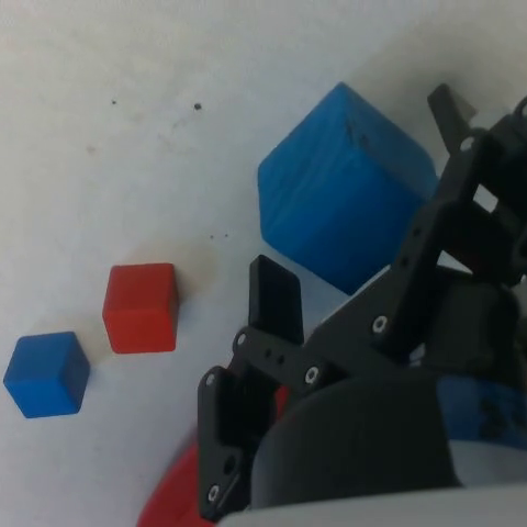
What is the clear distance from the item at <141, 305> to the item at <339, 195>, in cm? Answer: 7 centimeters.
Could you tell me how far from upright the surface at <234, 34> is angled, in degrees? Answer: 90 degrees.
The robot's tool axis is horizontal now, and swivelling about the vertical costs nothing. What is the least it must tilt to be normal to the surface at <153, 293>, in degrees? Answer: 0 degrees.
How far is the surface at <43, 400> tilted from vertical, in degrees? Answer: 87 degrees.
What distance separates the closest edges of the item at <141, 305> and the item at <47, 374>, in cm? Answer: 3 centimeters.
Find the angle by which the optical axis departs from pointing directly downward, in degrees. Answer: 42 degrees.
